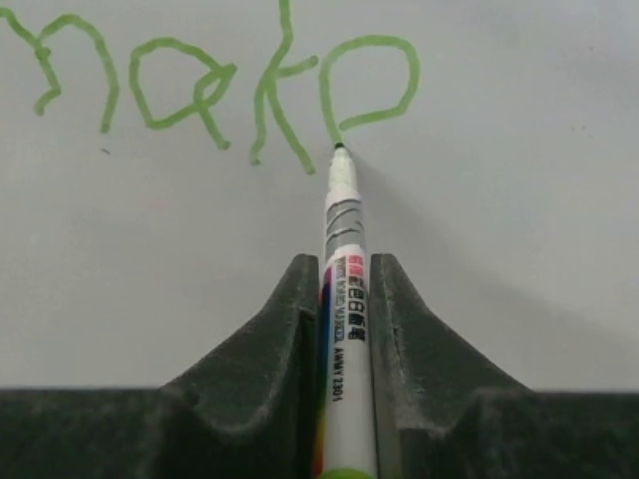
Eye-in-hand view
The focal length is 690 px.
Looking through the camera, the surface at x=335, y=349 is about 11.6 cm away.
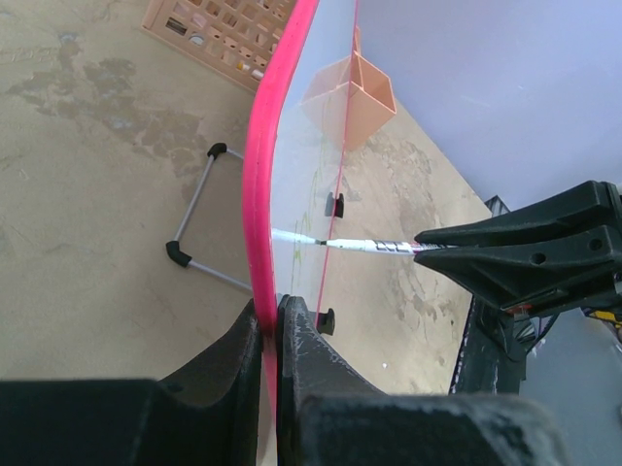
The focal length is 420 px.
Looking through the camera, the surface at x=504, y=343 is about 61.9 cm away.
